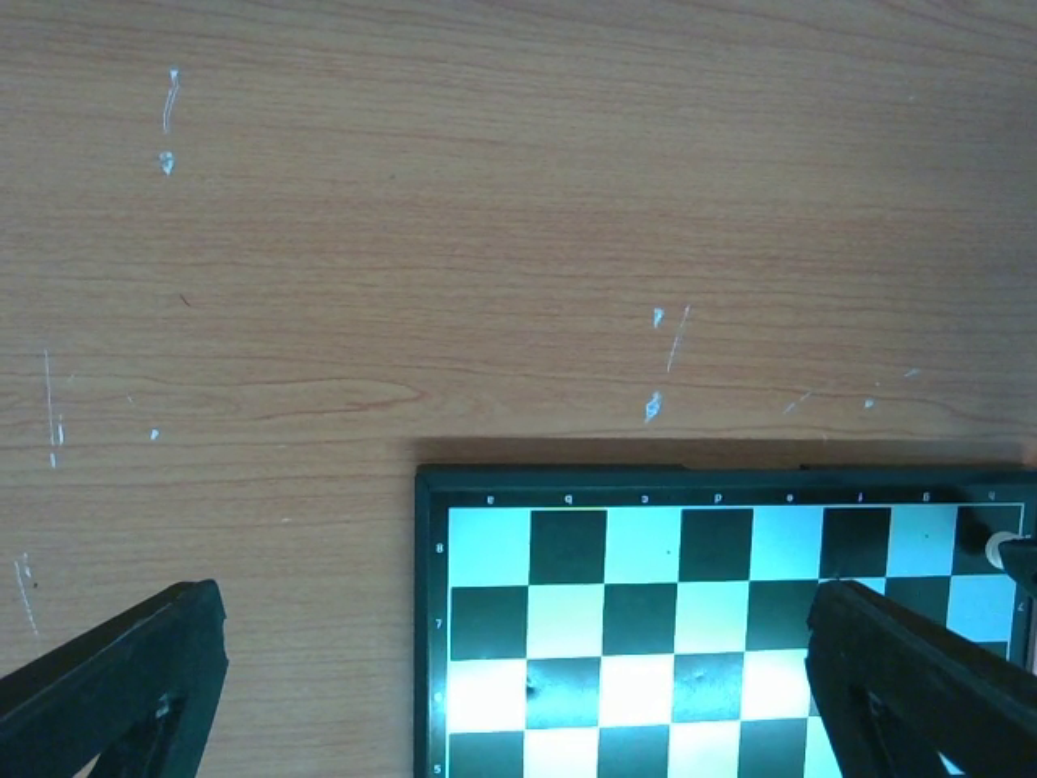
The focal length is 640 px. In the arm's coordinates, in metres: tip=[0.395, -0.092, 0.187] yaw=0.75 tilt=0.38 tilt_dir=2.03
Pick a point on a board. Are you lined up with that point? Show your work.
Board: pixel (610, 631)
Going straight down, the gripper lands at: (469, 446)
Gap right in the picture ≈ 0.057 m
Gap up in the picture ≈ -0.077 m
Picture right, in the arm's axes = (cos(yaw), sin(yaw)) = (cos(0.75), sin(0.75)) = (0.732, 0.682)
Picture up, in the arm's axes = (-sin(yaw), cos(yaw)) = (-0.682, 0.732)
Move = gap right × picture right + gap up × picture up = 0.057 × (0.732, 0.682) + (-0.077) × (-0.682, 0.732) = (0.094, -0.017) m
Goal = tip + move = (0.395, -0.092) + (0.094, -0.017) = (0.489, -0.109) m
Distance to move = √(0.094² + (-0.017)²) = 0.096 m
Lined up (within 0.02 m)? 0.096 ≥ 0.02, so no
